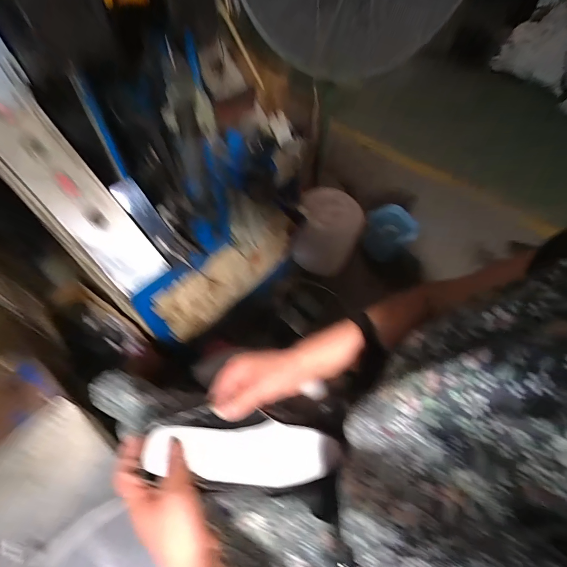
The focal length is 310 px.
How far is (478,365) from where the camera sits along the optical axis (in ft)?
0.704

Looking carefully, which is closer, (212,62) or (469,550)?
(469,550)

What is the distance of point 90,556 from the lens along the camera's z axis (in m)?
0.407

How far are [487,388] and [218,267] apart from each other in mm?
825

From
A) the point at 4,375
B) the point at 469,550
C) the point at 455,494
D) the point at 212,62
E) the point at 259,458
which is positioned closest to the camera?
the point at 469,550

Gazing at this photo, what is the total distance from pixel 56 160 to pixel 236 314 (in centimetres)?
83.2

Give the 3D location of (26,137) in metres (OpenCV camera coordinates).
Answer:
(-0.542, -0.308, 0.672)

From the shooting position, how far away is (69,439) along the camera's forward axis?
18.39 inches

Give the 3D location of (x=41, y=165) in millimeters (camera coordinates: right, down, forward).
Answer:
(-523, -257, 689)

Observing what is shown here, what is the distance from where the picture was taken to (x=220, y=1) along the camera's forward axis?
69.2 cm

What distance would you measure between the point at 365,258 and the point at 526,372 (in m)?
1.408

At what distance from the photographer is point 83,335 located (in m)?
0.920

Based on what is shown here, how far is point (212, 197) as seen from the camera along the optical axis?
33.70 inches

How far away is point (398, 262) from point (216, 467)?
1422 mm

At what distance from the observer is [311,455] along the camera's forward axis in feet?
1.213

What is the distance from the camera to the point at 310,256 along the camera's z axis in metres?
1.474

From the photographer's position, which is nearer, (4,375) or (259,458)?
(259,458)

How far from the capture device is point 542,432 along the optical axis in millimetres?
166

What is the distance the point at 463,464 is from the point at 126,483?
1.040 ft

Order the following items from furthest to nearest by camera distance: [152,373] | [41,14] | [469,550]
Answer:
1. [152,373]
2. [41,14]
3. [469,550]

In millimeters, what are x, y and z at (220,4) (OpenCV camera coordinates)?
(-139, -621, 697)

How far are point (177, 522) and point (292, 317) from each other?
3.517 feet

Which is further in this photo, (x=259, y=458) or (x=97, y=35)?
(x=97, y=35)
